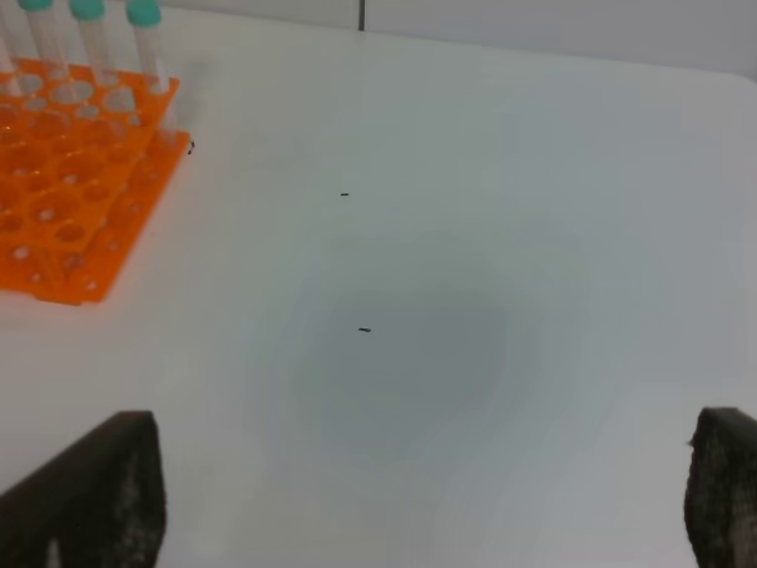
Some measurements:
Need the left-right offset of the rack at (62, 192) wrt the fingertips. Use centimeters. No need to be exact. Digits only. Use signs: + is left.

+20

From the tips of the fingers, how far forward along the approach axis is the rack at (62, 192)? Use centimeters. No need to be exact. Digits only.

35

